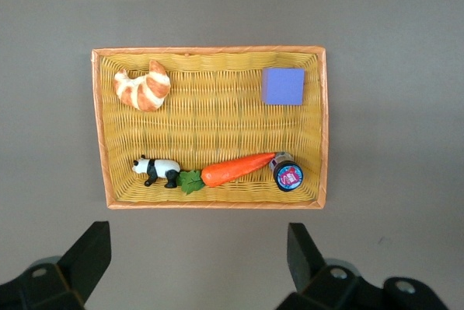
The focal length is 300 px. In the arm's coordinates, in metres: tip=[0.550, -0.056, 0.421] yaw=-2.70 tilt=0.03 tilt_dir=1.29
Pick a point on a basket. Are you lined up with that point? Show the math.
Basket: at (212, 119)
Where the gripper would land: (217, 134)
Gap right in the image ≈ -0.008 m
Gap up in the image ≈ 0.029 m
Image right, in the arm's axes = (cos(yaw), sin(yaw)) = (cos(-2.70), sin(-2.70)) = (-0.904, -0.427)
Image up, in the arm's axes = (-sin(yaw), cos(yaw)) = (0.427, -0.904)
Move = gap right × image right + gap up × image up = -0.008 × (-0.904, -0.427) + 0.029 × (0.427, -0.904) = (0.020, -0.023) m
Goal = tip + move = (0.550, -0.056) + (0.020, -0.023) = (0.570, -0.079) m
Distance to move = √(0.020² + (-0.023)²) = 0.030 m
Lined up (within 0.02 m)? 0.030 ≥ 0.02, so no
